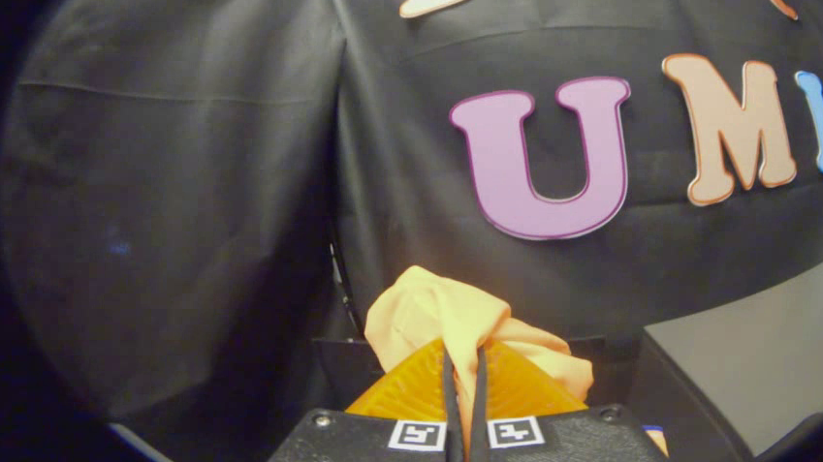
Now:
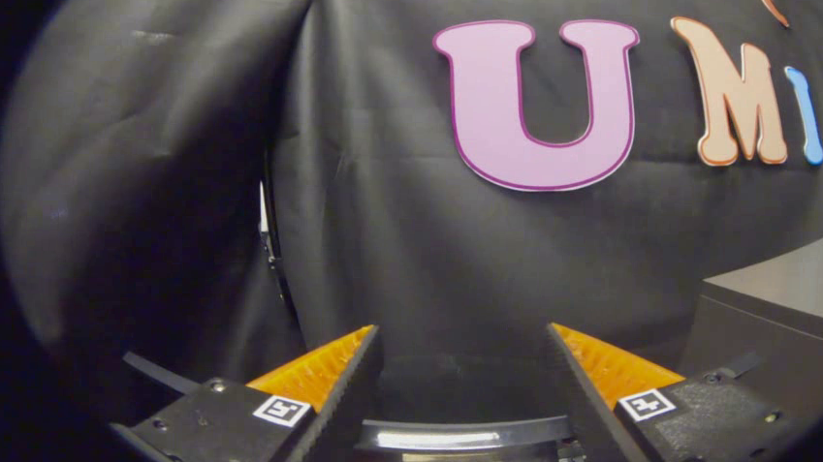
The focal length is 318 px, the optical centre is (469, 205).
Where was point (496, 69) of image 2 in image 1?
[504, 139]
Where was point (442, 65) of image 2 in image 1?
[460, 138]
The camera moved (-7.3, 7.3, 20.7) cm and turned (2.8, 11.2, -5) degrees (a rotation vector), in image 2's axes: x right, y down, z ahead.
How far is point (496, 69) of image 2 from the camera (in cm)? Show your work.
Same point in image 1: (504, 139)
Lens distortion: too large to triangulate
Estimated depth ≈ 33.1 cm
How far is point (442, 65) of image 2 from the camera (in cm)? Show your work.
Same point in image 1: (460, 138)
Lens distortion: too large to triangulate
Estimated depth ≈ 33.9 cm
